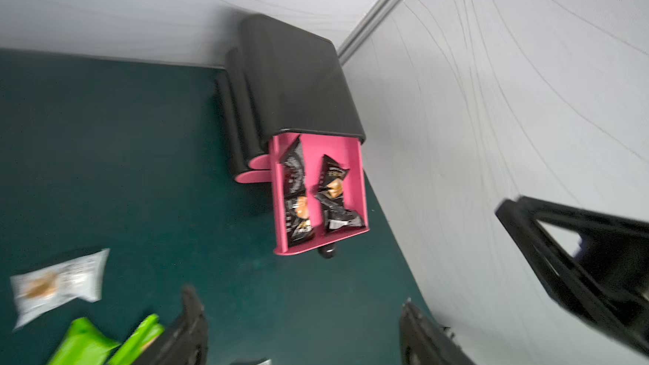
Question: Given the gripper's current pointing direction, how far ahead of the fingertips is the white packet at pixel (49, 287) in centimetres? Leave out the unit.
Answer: 13

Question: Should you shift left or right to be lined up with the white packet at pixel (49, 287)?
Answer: left

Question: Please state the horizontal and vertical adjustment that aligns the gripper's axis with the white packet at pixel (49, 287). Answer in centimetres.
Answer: left by 27; down by 13

